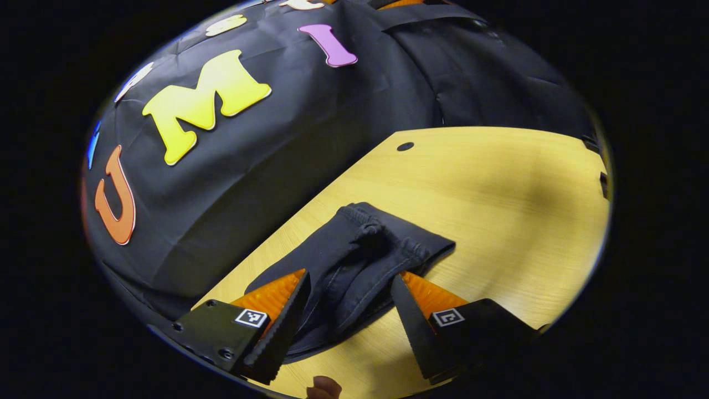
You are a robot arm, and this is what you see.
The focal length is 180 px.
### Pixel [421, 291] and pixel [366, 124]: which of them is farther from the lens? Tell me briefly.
Pixel [366, 124] is the farther one.

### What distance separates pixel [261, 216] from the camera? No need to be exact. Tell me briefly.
It's about 46 centimeters away.

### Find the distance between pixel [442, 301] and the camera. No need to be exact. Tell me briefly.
Depth: 8 centimeters.

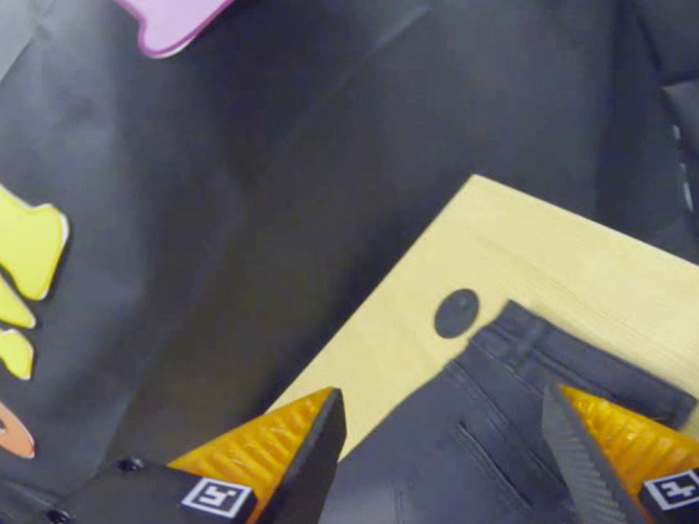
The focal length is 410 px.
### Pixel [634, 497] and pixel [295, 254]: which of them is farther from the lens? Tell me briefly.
Pixel [295, 254] is the farther one.

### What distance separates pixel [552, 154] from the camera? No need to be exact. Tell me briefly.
It's about 48 centimeters away.

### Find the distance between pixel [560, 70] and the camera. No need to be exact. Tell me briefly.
Depth: 42 centimeters.

